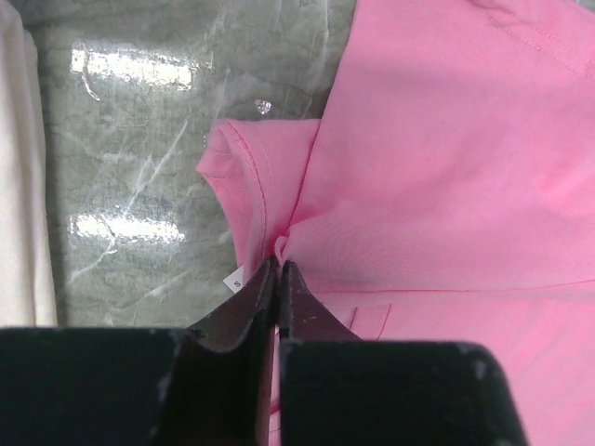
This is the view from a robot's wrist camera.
Q1. Give me the depth of the surface at (30, 98). Tell me briefly.
A1. The surface at (30, 98) sits about 5.2 inches away.

Q2. Give me the depth of the surface at (367, 110). Tell me briefly.
A2. The surface at (367, 110) sits about 6.5 inches away.

Q3. Give me the depth of the surface at (388, 110). Tell me briefly.
A3. The surface at (388, 110) sits about 6.5 inches away.

